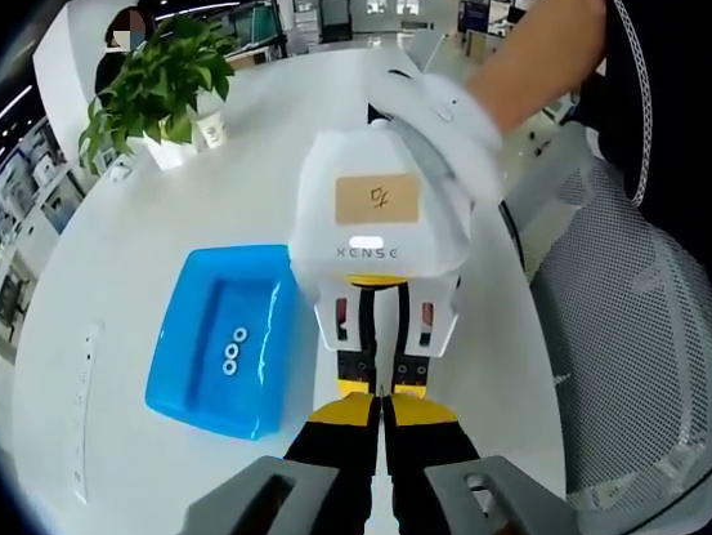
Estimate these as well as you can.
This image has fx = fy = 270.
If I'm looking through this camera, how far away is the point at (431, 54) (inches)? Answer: 30.8
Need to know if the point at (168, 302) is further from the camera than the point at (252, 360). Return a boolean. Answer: True
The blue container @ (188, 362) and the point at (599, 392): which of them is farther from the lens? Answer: blue container @ (188, 362)
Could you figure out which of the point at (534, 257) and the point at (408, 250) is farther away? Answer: point at (534, 257)
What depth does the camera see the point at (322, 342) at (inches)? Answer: 9.5
